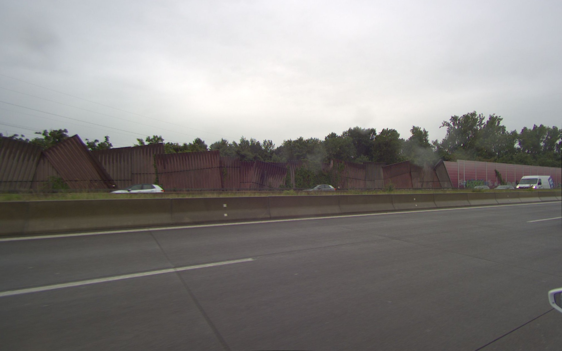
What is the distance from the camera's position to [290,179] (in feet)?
119

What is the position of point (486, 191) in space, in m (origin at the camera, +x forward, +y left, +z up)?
(19.71, -13.94, -0.89)

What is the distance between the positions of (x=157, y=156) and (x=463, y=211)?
2593 centimetres

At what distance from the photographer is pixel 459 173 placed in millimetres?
56451

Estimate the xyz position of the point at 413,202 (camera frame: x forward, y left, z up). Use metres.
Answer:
(15.36, -6.93, -1.28)

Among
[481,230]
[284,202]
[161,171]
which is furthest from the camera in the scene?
[161,171]

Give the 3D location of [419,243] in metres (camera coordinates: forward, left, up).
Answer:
(6.61, -3.12, -1.46)

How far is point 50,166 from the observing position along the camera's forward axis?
2449 cm

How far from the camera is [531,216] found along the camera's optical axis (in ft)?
38.9

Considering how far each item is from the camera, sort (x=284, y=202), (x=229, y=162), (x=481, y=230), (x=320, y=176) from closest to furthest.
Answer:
(x=481, y=230), (x=284, y=202), (x=229, y=162), (x=320, y=176)

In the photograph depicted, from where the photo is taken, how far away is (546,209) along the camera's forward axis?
32.2ft

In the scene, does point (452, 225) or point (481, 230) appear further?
point (452, 225)

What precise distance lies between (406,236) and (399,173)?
42.9m

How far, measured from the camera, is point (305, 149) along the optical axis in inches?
1824

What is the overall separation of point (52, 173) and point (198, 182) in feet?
40.1

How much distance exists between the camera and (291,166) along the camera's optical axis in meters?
36.5

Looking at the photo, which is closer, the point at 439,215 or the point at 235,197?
the point at 235,197

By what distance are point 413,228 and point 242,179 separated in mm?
26096

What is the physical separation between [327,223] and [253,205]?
2895mm

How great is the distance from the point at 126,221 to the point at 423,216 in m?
10.7

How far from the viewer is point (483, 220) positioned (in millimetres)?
10557

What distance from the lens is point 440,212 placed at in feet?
42.1

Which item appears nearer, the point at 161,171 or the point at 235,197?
the point at 235,197
